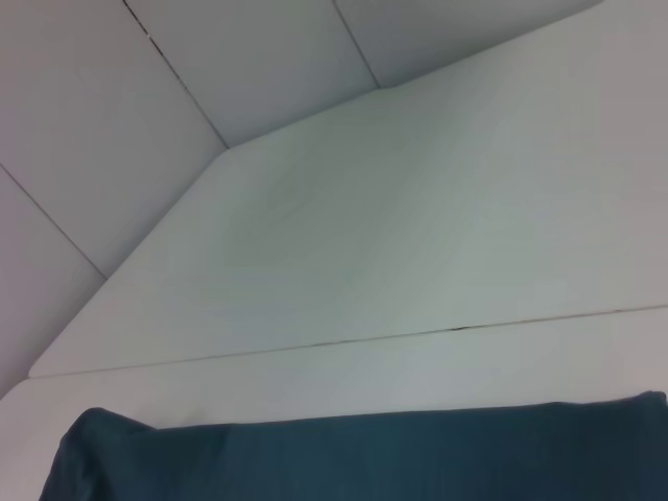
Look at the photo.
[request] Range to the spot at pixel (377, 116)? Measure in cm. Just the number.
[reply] 96.2
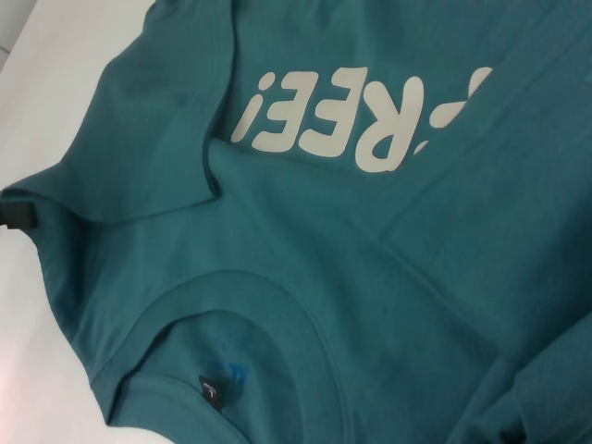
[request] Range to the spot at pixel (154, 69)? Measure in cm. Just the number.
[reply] 43.1
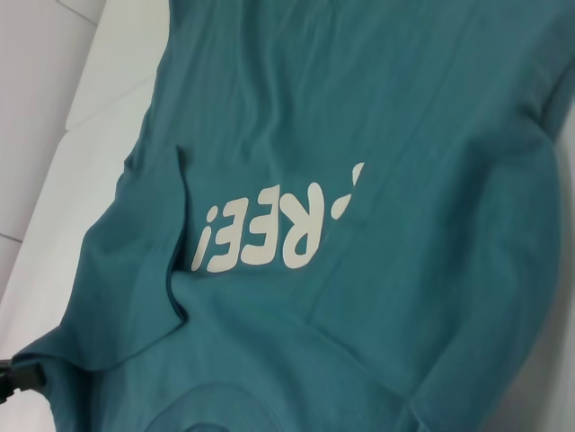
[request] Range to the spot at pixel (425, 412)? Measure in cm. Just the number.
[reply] 21.7
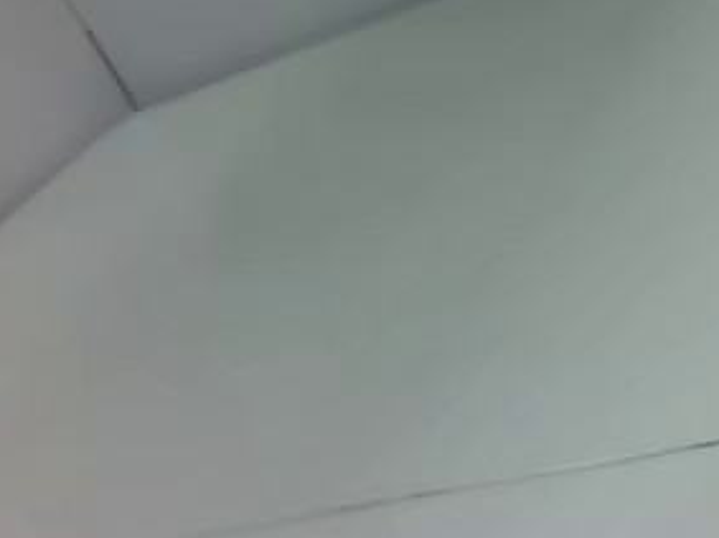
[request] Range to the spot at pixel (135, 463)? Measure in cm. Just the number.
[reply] 65.3
